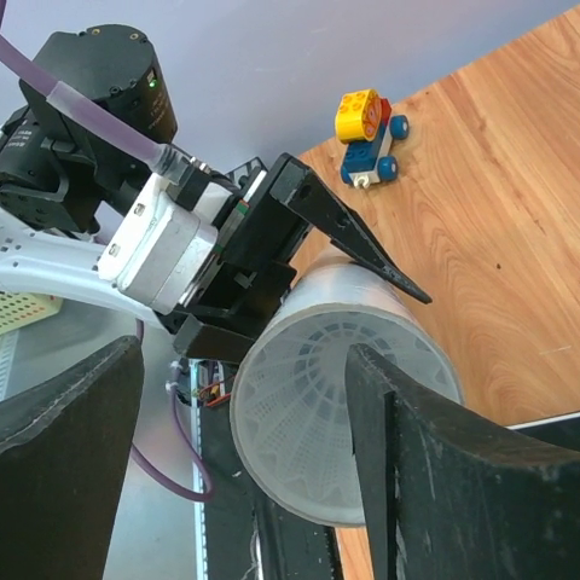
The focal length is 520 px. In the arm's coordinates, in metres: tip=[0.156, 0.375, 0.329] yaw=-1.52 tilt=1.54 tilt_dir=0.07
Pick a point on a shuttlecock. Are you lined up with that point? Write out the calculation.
Shuttlecock: at (302, 377)
Going straight down, the gripper lands at: (250, 357)
Offset right in the image ≈ 0.009 m
Offset up in the image ≈ 0.000 m
Image right, in the arm's axes = (cos(yaw), sin(yaw)) = (cos(-1.52), sin(-1.52)) = (0.051, -0.999)
Image up, in the arm's axes = (-sin(yaw), cos(yaw)) = (0.999, 0.051)
Move = offset right · image right + offset up · image up = 0.009 · (0.051, -0.999) + 0.000 · (0.999, 0.051) = (0.000, -0.009) m
Target = tip + move = (0.156, 0.375) + (0.000, -0.009) = (0.156, 0.366) m
Distance to move = √(0.000² + (-0.009)²) = 0.009 m
Lined up (within 0.02 m)? 0.009 < 0.02, so yes
